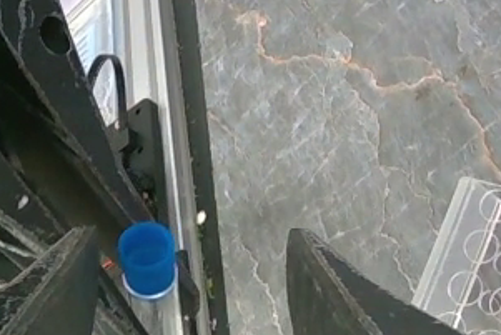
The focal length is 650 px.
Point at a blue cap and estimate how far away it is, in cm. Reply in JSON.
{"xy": [147, 242], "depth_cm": 14.7}
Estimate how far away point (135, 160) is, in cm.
52.3
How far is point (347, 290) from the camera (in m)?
0.101
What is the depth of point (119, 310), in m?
0.158
